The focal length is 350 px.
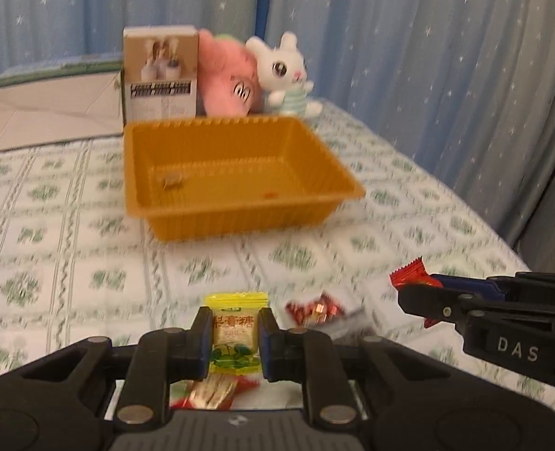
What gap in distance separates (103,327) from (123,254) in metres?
0.097

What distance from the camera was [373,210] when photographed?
49.2 cm

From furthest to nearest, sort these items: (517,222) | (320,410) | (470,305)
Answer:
(517,222)
(470,305)
(320,410)

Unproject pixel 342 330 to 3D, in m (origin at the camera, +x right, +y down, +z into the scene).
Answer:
(0.059, 0.092, 0.294)

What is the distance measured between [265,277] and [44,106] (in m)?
0.472

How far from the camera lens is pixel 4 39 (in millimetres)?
624

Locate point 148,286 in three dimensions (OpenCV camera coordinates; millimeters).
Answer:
(-126, 60, 321)

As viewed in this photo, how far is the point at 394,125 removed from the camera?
100.5cm

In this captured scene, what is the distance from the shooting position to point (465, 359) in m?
0.305

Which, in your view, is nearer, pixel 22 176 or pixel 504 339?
pixel 504 339

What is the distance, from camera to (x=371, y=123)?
3.315 ft

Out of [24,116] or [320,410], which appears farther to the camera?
[24,116]

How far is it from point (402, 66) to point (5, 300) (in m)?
1.050

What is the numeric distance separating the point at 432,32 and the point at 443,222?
2.141 ft

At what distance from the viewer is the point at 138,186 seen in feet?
1.191

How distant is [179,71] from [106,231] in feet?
1.104

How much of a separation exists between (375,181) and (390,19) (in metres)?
0.575

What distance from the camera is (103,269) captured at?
325 millimetres

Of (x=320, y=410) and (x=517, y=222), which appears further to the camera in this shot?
(x=517, y=222)

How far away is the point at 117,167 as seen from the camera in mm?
475

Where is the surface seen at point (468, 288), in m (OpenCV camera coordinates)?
(0.117, 0.037, 0.185)

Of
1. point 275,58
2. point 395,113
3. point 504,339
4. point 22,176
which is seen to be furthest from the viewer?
point 395,113

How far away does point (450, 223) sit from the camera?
0.499m
